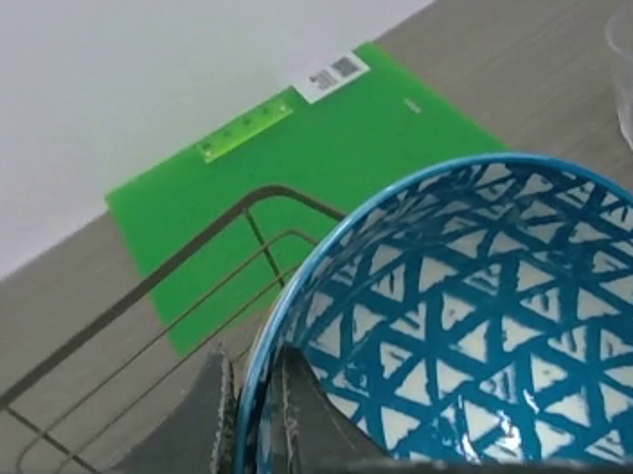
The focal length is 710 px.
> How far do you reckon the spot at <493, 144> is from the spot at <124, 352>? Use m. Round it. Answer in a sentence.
A string stretched from the spot at <493, 144> to the spot at <124, 352> would measure 0.34 m.
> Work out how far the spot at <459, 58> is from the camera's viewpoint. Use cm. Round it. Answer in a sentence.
The spot at <459, 58> sits 68 cm from the camera.
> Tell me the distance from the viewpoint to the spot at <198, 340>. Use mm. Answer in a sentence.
The spot at <198, 340> appears at a camera distance of 543 mm.
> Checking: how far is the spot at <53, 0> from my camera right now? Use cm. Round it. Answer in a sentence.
In this image, the depth of the spot at <53, 0> is roughly 59 cm.
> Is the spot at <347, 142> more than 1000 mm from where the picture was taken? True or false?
false
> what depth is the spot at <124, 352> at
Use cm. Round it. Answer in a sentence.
The range from the camera to the spot at <124, 352> is 56 cm.
